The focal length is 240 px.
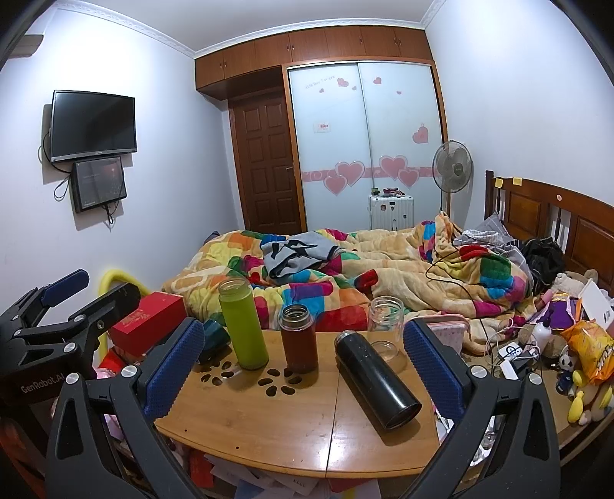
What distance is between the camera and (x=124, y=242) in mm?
1305

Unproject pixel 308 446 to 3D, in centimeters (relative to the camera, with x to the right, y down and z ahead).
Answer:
(1.1, 27.8, 26.1)

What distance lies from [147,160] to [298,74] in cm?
166.8

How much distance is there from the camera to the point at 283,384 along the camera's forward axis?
39.2cm

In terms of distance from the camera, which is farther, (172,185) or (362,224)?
(362,224)

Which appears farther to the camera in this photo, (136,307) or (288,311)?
(288,311)

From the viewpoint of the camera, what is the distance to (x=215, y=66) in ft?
6.215

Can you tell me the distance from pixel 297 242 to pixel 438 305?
27.22 inches

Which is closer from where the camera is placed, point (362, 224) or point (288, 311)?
point (288, 311)

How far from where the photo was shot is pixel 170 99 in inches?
64.37

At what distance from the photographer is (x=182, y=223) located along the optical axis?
6.570 feet

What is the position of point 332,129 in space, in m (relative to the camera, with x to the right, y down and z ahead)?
(0.301, -1.226, 2.086)

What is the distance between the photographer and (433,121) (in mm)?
1829

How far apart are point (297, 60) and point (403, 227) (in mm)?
1946

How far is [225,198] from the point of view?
2.887 meters

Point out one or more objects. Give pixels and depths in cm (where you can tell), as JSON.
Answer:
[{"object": "clear glass jar", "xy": [385, 329]}, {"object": "black flask", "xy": [376, 380], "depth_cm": 31.2}]

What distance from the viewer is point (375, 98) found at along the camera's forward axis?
1.874 m

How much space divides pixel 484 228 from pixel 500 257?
863 millimetres
